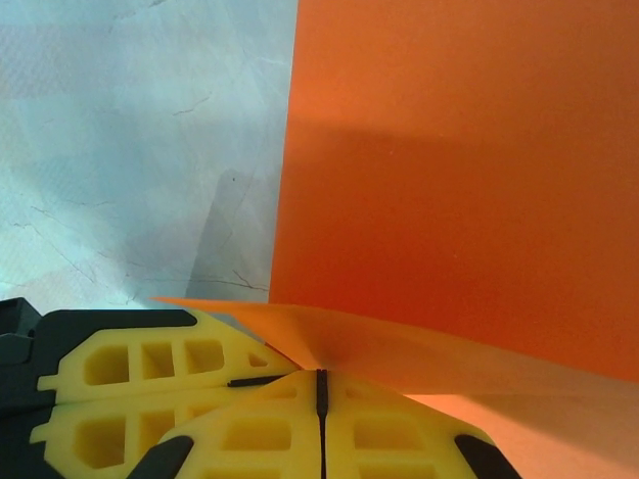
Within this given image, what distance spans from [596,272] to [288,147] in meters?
0.065

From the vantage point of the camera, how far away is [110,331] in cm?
10.6

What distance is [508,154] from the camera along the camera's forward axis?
6.7 centimetres

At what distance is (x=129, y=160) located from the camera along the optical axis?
0.446ft

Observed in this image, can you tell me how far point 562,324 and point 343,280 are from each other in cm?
4.7

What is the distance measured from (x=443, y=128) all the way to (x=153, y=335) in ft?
0.295

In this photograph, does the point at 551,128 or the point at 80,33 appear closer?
the point at 551,128

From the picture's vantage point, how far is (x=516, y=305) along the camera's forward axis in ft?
0.249

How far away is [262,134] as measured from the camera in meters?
0.098

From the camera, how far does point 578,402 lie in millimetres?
76

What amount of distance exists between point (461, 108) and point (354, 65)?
2.3 cm

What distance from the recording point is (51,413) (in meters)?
0.089

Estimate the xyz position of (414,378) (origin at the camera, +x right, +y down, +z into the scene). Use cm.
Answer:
(2.2, 3.2, 9.1)

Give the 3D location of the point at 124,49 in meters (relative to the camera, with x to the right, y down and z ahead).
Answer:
(-0.057, -0.055, 0.116)

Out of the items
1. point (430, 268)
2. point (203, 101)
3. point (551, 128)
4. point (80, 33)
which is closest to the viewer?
point (551, 128)

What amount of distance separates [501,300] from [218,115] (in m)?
0.080

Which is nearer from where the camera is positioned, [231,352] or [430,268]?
[430,268]

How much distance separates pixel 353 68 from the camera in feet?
0.254

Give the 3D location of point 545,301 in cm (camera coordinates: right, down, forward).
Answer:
(4.1, 1.1, 7.2)

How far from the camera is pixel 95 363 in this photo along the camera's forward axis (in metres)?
0.101

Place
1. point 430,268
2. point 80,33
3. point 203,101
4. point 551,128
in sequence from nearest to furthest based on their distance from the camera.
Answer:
point 551,128 < point 430,268 < point 203,101 < point 80,33

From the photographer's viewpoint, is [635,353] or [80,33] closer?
[635,353]

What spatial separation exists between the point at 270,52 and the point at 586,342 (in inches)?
3.32
